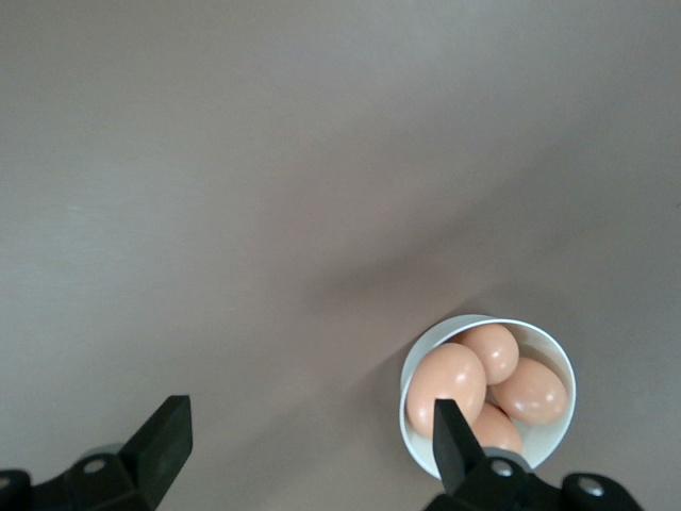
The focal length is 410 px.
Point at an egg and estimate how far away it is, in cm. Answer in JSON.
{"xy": [450, 373], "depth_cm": 24.1}
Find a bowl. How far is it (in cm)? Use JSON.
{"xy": [537, 345], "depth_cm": 27.4}
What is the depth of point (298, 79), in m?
0.258
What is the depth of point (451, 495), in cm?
9.0
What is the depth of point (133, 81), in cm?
24.8
